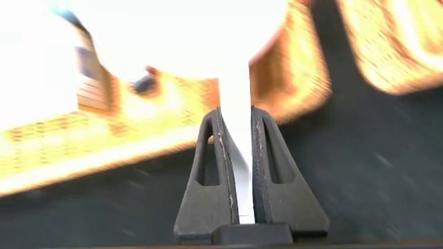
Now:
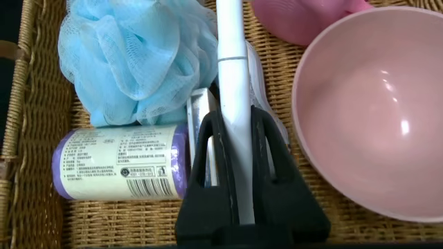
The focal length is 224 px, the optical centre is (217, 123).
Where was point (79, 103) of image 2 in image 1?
out of view
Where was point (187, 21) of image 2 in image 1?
out of view
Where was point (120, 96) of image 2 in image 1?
out of view
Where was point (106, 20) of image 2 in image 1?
out of view
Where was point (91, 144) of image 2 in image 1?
out of view
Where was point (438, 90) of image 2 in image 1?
out of view
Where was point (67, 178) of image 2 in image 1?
out of view
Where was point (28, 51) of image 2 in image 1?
out of view
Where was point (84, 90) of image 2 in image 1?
out of view
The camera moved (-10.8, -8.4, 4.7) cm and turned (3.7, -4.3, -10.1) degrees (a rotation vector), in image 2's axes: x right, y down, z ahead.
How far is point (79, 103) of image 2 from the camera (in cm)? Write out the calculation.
Match in image 1: out of view, so can't triangulate
Estimated depth ≈ 25.6 cm
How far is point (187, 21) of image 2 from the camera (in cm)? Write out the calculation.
Match in image 1: out of view, so can't triangulate
Estimated depth ≈ 16.6 cm
